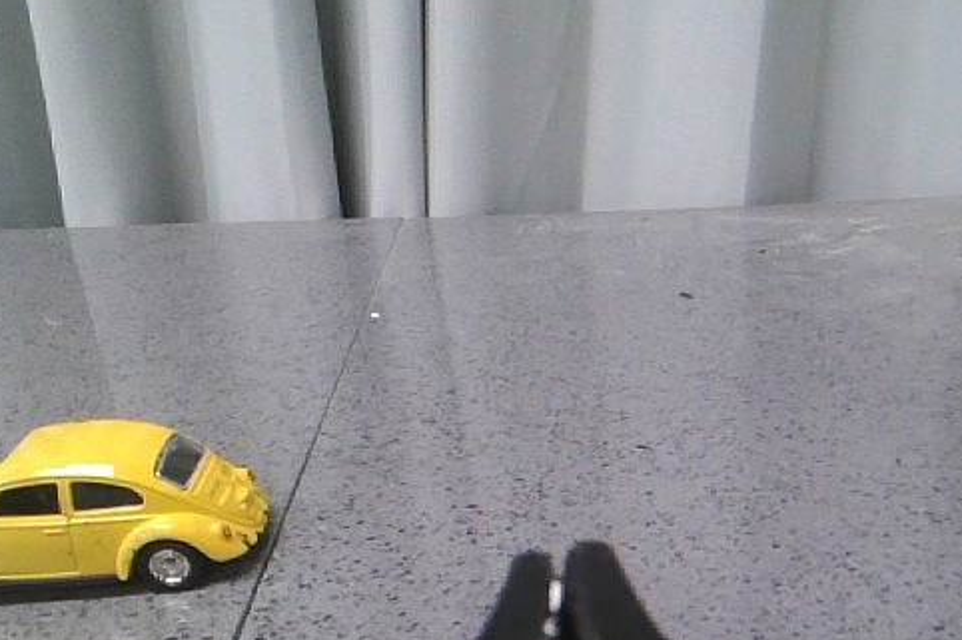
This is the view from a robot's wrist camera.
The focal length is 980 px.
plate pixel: Not found.
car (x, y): (92, 503)
